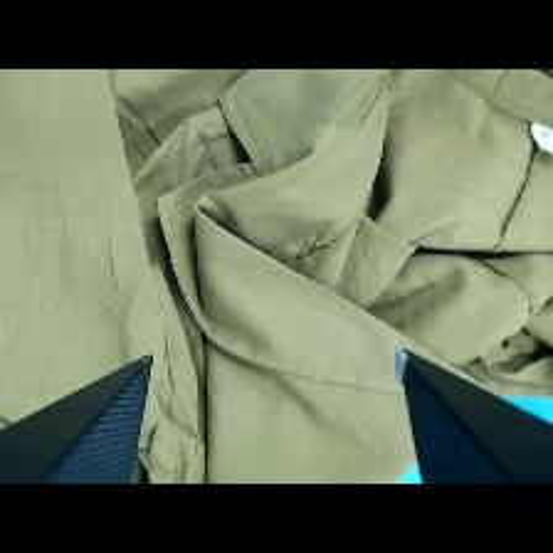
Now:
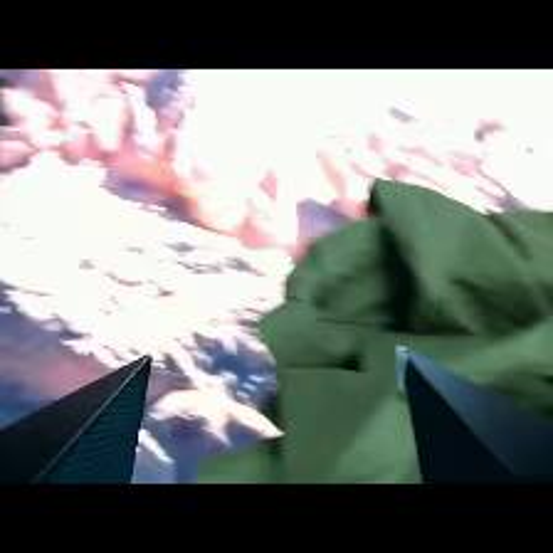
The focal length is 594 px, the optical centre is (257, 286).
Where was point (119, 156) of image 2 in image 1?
out of view
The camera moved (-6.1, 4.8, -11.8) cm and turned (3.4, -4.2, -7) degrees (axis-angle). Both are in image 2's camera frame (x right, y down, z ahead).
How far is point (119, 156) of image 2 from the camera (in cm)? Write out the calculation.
Match in image 1: out of view, so can't triangulate
Estimated depth ≈ 38.6 cm
